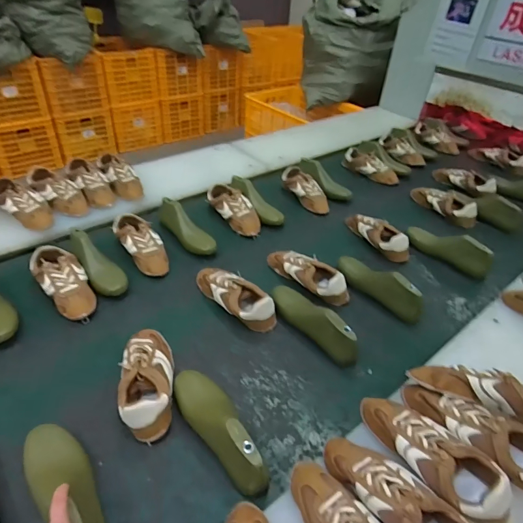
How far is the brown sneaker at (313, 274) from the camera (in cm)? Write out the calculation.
Opposite edges: (271, 253), (349, 299)
Actual size across the line of sight ≈ 22.6 cm
Apparent size = √((349 - 271)² + (299 - 253)²) = 91 px
Focal length ≈ 390 px
Distance = focal length × actual size / apparent size = 390 × 22.6 / 91 = 96.9 cm
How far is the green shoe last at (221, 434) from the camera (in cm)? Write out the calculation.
Opposite edges: (179, 372), (266, 490)
Actual size across the line of sight ≈ 24.5 cm
Apparent size = √((266 - 179)² + (490 - 372)²) = 147 px
Distance = focal length × actual size / apparent size = 390 × 24.5 / 147 = 65.0 cm
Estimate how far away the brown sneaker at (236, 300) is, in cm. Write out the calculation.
Opposite edges: (202, 269), (276, 324)
Actual size across the line of sight ≈ 21.1 cm
Apparent size = √((276 - 202)² + (324 - 269)²) = 92 px
Distance = focal length × actual size / apparent size = 390 × 21.1 / 92 = 89.4 cm
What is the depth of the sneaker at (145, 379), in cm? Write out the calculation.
Opposite edges: (149, 328), (142, 442)
Actual size across the line of sight ≈ 20.9 cm
Apparent size = √((149 - 142)² + (442 - 328)²) = 114 px
Distance = focal length × actual size / apparent size = 390 × 20.9 / 114 = 71.5 cm
